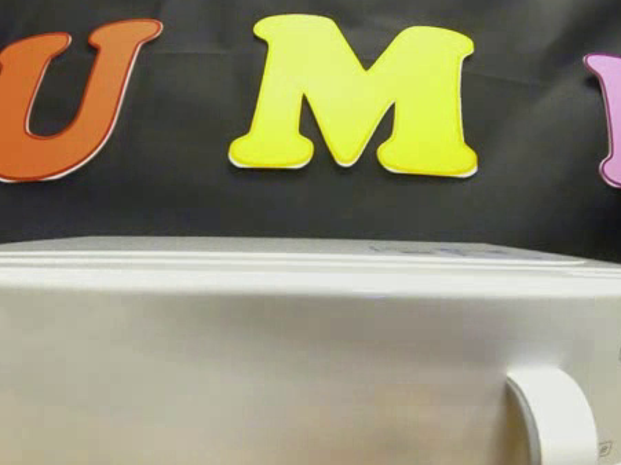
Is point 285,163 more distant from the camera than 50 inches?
No
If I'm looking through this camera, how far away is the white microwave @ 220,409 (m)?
I'd estimate 0.12 metres.
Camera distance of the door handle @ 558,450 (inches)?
It's 4 inches away.
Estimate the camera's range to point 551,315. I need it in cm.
It's about 12 centimetres away.
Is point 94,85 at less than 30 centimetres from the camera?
No
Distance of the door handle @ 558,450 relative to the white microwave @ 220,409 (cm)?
Close to 10 centimetres.
